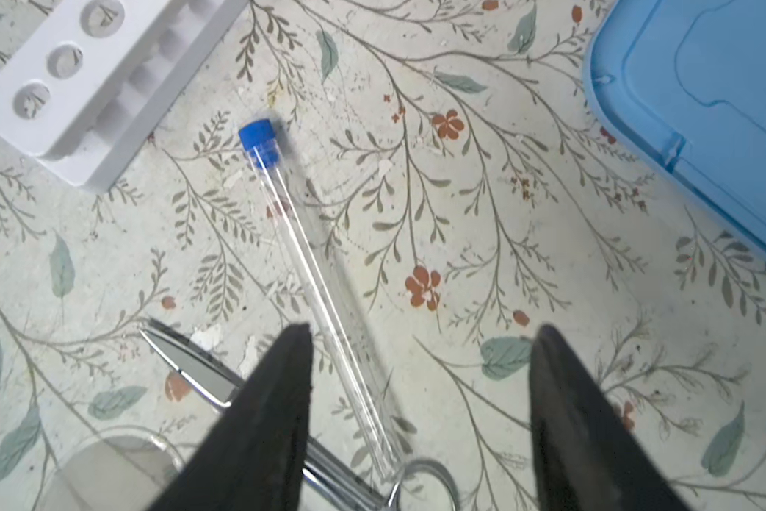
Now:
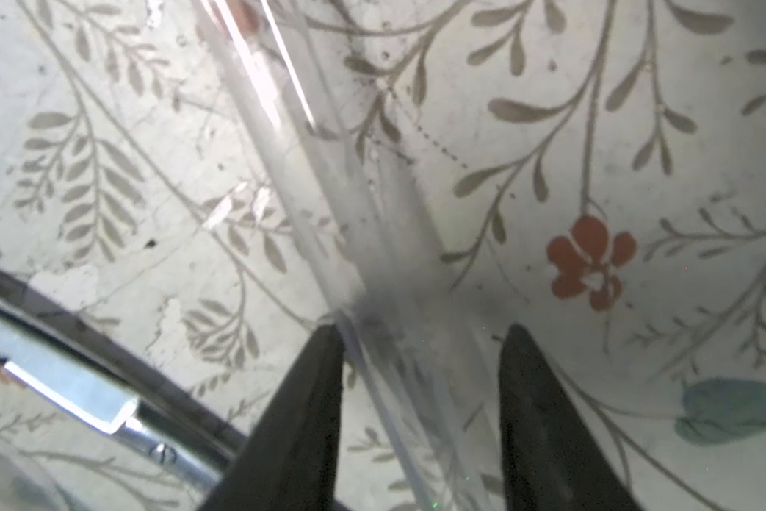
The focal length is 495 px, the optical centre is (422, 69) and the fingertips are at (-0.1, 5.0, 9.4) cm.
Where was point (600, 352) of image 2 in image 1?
[438, 332]
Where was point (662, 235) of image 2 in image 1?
[449, 269]
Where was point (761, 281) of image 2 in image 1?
[494, 284]
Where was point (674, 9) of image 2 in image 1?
[429, 180]
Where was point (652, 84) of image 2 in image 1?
[429, 208]
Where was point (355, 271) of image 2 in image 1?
[330, 309]
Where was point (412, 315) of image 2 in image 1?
[353, 326]
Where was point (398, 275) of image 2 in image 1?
[346, 308]
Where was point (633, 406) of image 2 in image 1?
[460, 361]
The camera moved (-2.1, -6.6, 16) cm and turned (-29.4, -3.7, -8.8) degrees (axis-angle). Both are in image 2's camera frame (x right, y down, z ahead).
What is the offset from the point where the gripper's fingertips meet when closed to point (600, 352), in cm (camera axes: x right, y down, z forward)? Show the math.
Match in image 1: (438, 332)
Lens distortion: small
Corrected for the turn = (438, 332) rotated by (29.4, 3.7, 8.8) degrees = (449, 60)
Shift in y = 60 - 352 = -292 px
Pixels from centre = 60 - 69 = -9 px
Depth = (focal length × move down - pixels from centre × move ahead) / shift = (495 × (-6.6) - (-9) × 16) / (-292) = (-3267 - (-144)) / (-292) = -3123 / (-292) = 10.7 cm
Right of the camera ≈ 3.9 cm
Down from the camera ≈ 5.7 cm
Offset = (right, down, depth) - fingertips = (3.9, 5.7, 10.7) - (-0.1, 5.0, 9.4) = (4.0, 0.7, 1.3) cm
Would closing now pinch that exact spot? maybe
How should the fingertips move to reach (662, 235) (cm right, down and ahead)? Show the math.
Match in image 1: (449, 269)
Lens distortion: small, but non-square pixels can throw off triangulation
Depth ≈ 9.5 cm
Right of the camera ≈ 4.7 cm
Down from the camera ≈ 3.0 cm
Offset = (right, down, depth) - fingertips = (4.7, 3.0, 9.5) - (-0.1, 5.0, 9.4) = (4.8, -2.0, 0.1) cm
Would closing now pinch that exact spot? maybe
